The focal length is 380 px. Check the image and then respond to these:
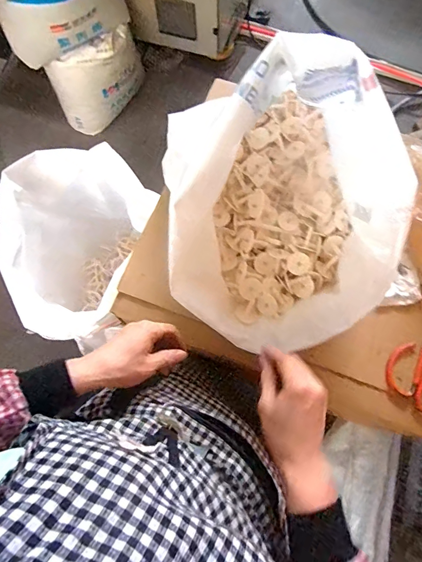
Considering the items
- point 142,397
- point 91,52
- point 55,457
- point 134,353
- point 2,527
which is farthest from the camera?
point 91,52

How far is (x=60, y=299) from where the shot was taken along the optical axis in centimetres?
126.2

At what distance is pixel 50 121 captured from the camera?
154.4cm

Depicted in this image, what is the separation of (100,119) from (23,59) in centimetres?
41.3

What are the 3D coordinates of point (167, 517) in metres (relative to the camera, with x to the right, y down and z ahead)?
(-0.028, 0.154, 0.261)

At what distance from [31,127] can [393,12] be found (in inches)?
68.08

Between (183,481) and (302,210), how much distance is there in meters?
0.466

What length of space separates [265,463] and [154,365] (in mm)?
174

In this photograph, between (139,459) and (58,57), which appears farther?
(58,57)

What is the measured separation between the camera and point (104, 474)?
10.58 inches

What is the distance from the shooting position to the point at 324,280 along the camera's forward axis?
638mm

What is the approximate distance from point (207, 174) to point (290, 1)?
1691mm

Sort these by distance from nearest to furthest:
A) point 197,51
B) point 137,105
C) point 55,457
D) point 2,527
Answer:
point 2,527, point 55,457, point 197,51, point 137,105

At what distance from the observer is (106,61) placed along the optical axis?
1.267 metres

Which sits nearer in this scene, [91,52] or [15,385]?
[15,385]

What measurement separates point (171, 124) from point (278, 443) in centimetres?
56.8

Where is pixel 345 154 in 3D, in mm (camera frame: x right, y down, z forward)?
(201, -190, 545)

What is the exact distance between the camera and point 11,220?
751 mm

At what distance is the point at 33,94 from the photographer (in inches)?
54.89

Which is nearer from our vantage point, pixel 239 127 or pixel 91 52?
pixel 239 127

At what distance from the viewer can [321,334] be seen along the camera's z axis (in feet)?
1.785

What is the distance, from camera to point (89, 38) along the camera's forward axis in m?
1.191

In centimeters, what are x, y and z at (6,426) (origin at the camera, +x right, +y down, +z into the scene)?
(-19.1, 13.5, 37.0)
